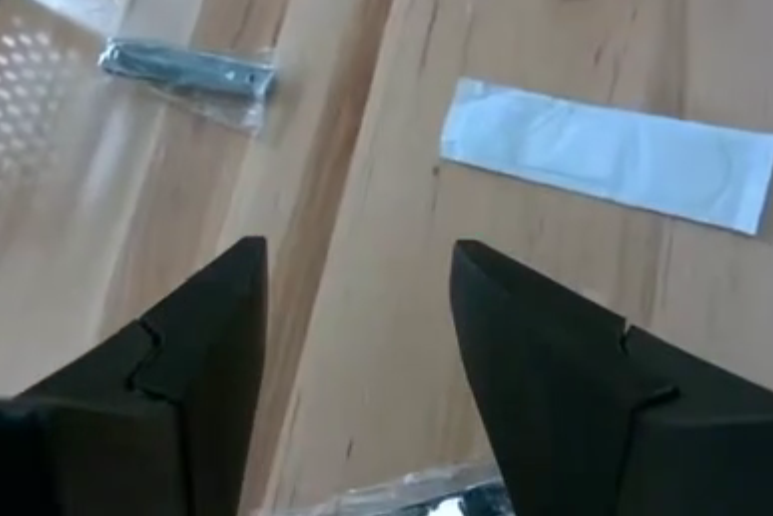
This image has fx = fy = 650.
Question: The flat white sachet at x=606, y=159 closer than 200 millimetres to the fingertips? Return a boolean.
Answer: true

